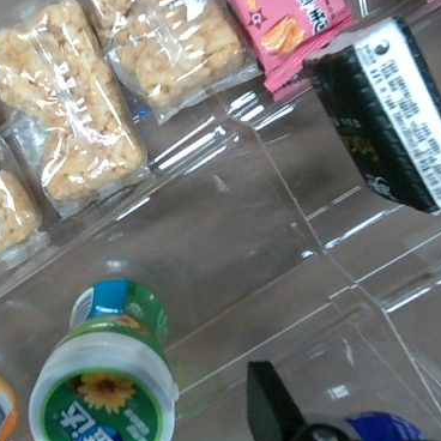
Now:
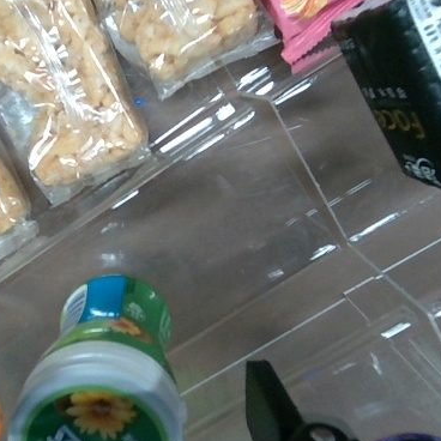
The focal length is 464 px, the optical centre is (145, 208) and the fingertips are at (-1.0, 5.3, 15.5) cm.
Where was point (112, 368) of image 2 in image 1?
[115, 353]
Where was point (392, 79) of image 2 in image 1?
[349, 111]
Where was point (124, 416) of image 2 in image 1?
[125, 393]
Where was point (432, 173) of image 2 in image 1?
[387, 189]
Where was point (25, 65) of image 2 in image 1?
[38, 94]
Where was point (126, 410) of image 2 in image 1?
[127, 388]
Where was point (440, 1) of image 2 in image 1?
[382, 51]
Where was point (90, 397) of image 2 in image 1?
[97, 377]
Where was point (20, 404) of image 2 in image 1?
[37, 386]
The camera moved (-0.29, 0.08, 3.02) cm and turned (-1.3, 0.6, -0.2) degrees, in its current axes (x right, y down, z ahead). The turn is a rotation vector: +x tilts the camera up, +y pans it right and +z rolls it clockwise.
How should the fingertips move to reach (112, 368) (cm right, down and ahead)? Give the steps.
In image 1: (115, 353)
Lens distortion: small
Without the rotation = (115, 353) rotated by (1.3, -0.6, 0.2) degrees = (110, 342)
Parallax in y = 342 - 368 = -26 px
Pixels from centre = 342 - 208 = 134 px
Depth = (focal length * move down - pixels from centre * move ahead) / parallax = (464 * 0.08 - 134 * 3.02) / (-26) = (37.12 - 404.68) / (-26) = -367.56 / (-26) = 14.1 cm
Right of the camera = (x - centre x) * depth / focal length = (112 - 145) * 14.1 / 464 = -1.0 cm
Down from the camera = (y - centre y) * depth / focal length = (368 - 208) * 14.1 / 464 = 4.9 cm
Offset = (right, down, depth) - fingertips = (-1.0, 4.9, 14.1) - (-1.0, 5.3, 15.5) = (0.0, -0.4, -1.4) cm
If I closed now, would that point be between the fingertips? yes
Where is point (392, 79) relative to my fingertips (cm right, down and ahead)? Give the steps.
In image 1: (349, 111)
Lens distortion: small
Without the rotation = (349, 111) rotated by (1.3, -0.6, 0.2) degrees = (345, 101)
Parallax in x = 345 - 392 = -47 px
Pixels from centre = 345 - 145 = 200 px
Depth = (focal length * move right - pixels from centre * move ahead) / parallax = (464 * (-0.29) - 200 * 3.02) / (-47) = (-134.56 - 604) / (-47) = -738.56 / (-47) = 15.7 cm
Right of the camera = (x - centre x) * depth / focal length = (392 - 145) * 15.7 / 464 = 8.4 cm
Down from the camera = (y - centre y) * depth / focal length = (79 - 208) * 15.7 / 464 = -4.4 cm
Offset = (right, down, depth) - fingertips = (8.4, -4.4, 15.7) - (-1.0, 5.3, 15.5) = (9.4, -9.7, 0.2) cm
If I closed now, would that point be between the fingertips? no
